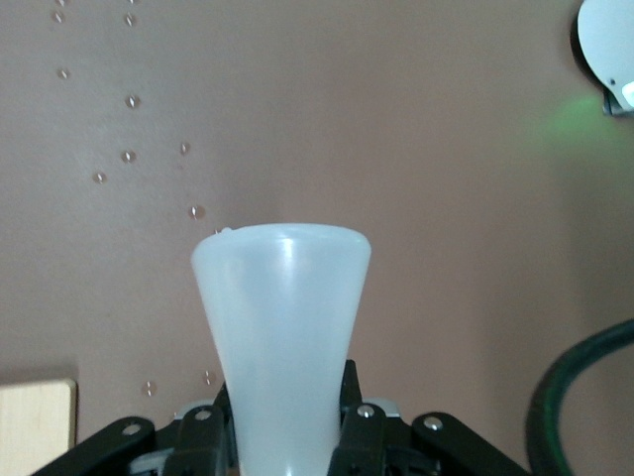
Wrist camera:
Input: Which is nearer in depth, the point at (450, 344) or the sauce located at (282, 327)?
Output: the sauce located at (282, 327)
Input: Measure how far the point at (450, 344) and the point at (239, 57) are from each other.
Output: about 0.334 m
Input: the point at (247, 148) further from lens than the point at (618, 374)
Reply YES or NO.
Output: NO
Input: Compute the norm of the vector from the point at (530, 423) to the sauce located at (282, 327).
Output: about 0.393 m
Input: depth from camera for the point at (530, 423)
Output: about 0.392 m
